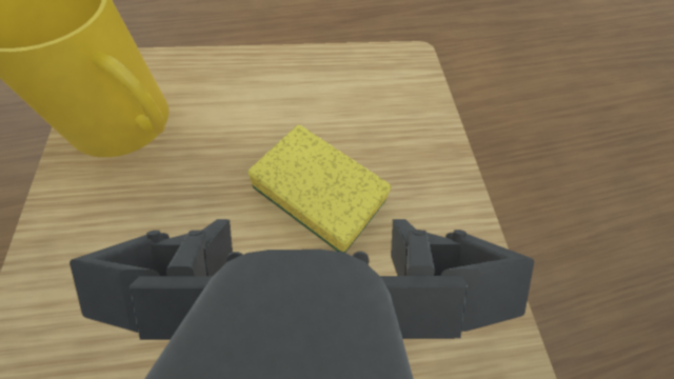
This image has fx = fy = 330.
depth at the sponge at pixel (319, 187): 0.27 metres.
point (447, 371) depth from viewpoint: 0.24 metres.
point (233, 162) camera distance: 0.31 metres.
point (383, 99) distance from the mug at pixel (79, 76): 0.26 metres.
